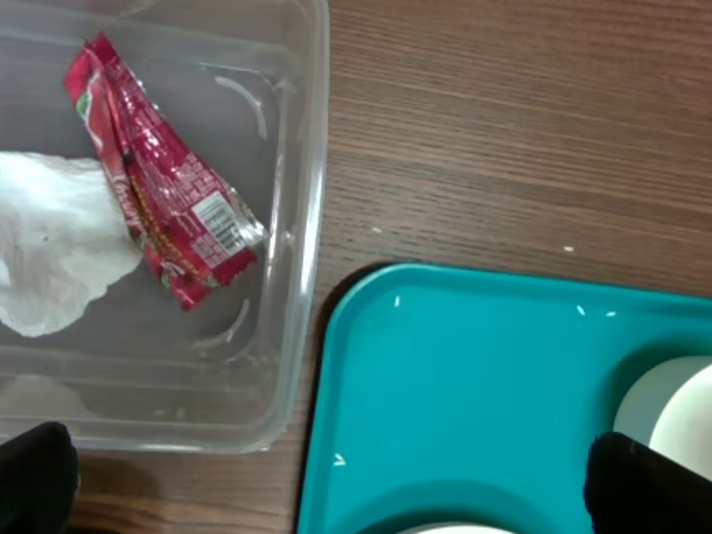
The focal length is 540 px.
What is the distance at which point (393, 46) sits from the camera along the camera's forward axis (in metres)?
0.307

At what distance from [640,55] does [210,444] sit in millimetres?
330

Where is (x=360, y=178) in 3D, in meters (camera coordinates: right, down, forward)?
(0.002, -0.051, 0.308)

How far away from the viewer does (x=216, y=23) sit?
277mm

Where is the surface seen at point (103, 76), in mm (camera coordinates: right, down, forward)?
(-123, -92, 252)

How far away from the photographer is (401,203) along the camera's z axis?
1.026 feet

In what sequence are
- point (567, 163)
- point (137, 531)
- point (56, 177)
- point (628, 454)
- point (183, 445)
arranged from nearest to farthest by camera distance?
point (628, 454) → point (183, 445) → point (56, 177) → point (137, 531) → point (567, 163)

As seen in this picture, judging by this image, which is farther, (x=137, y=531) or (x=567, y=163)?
(x=567, y=163)

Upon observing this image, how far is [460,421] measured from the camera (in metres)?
0.323

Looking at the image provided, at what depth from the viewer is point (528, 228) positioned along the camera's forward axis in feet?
1.072

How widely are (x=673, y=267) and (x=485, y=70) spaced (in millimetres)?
172

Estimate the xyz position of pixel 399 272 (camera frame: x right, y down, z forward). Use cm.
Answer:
(2.4, 0.3, 30.1)

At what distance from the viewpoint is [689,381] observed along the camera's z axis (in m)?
0.293

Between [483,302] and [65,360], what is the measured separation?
23.8cm

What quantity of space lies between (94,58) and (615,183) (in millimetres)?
302

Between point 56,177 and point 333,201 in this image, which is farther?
point 333,201

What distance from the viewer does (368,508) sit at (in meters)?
0.316

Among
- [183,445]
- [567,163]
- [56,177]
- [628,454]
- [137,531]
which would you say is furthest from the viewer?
[567,163]

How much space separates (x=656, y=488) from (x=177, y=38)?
11.35 inches

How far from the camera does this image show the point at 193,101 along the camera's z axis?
28.7 centimetres

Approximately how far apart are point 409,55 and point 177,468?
271 mm

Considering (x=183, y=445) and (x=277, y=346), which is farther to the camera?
(x=277, y=346)

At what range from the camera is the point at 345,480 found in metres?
0.313
